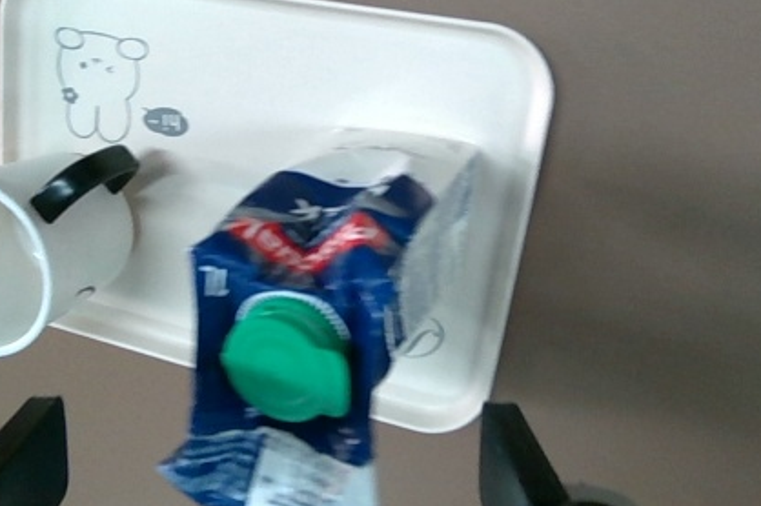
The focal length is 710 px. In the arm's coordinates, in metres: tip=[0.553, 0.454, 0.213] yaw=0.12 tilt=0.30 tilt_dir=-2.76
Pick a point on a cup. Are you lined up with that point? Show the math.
Cup: pixel (0, 246)
Spot straight below the gripper: (301, 387)
Error right in the image ≈ -0.240 m
Error up in the image ≈ -0.034 m (measured in the arm's xy plane; from this camera angle, the point appears above the landing spot)
Image right, in the arm's axes = (cos(yaw), sin(yaw)) = (cos(0.12), sin(0.12)) = (0.993, 0.120)
Image up, in the arm's axes = (-sin(yaw), cos(yaw)) = (-0.120, 0.993)
Move = error right × image right + error up × image up = -0.240 × (0.993, 0.120) + (-0.034) × (-0.120, 0.993) = (-0.234, -0.063) m
Target = tip + move = (0.553, 0.454) + (-0.234, -0.063) = (0.319, 0.391) m
Length of the move = √((-0.234)² + (-0.063)²) = 0.242 m
Lined up (within 0.02 m)? 0.242 ≥ 0.02, so no
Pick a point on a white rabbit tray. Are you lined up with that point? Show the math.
White rabbit tray: pixel (219, 82)
Spot straight below the gripper: (301, 387)
Error right in the image ≈ -0.111 m
Error up in the image ≈ 0.060 m
Image right, in the arm's axes = (cos(yaw), sin(yaw)) = (cos(0.12), sin(0.12)) = (0.993, 0.120)
Image up, in the arm's axes = (-sin(yaw), cos(yaw)) = (-0.120, 0.993)
Move = error right × image right + error up × image up = -0.111 × (0.993, 0.120) + 0.060 × (-0.120, 0.993) = (-0.117, 0.046) m
Target = tip + move = (0.553, 0.454) + (-0.117, 0.046) = (0.436, 0.500) m
Length of the move = √((-0.117)² + 0.046²) = 0.126 m
Lined up (within 0.02 m)? 0.126 ≥ 0.02, so no
